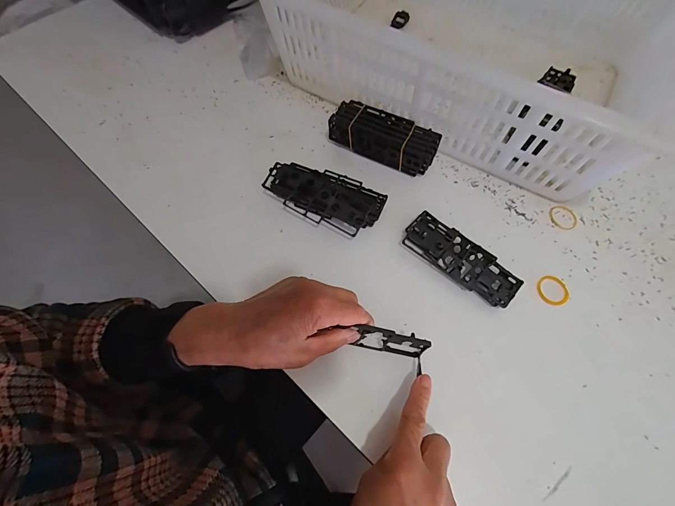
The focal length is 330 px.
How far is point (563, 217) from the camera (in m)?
0.382
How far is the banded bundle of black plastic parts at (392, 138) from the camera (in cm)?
40.8
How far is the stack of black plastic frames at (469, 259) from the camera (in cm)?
35.3
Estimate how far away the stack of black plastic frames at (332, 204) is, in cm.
37.9
